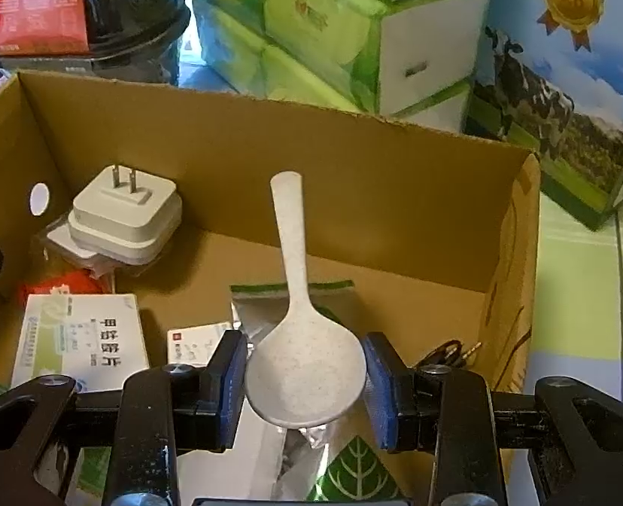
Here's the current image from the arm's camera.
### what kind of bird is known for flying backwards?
the hummingbird

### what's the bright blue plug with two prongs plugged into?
it's white, and not plugged into anything

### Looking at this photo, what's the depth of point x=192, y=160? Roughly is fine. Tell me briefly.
Point x=192, y=160 lies at roughly 35 cm from the camera.

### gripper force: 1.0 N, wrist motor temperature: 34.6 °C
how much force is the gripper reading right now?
the gripper force reads 1.0 N.

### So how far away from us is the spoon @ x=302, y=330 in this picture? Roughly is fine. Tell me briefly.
In this image, the depth of the spoon @ x=302, y=330 is roughly 15 cm.

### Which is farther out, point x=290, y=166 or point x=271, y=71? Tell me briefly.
Depth comparison of point x=290, y=166 and point x=271, y=71: the farther is point x=271, y=71.

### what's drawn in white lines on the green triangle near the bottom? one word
leaf

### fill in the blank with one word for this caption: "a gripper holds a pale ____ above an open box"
spoon

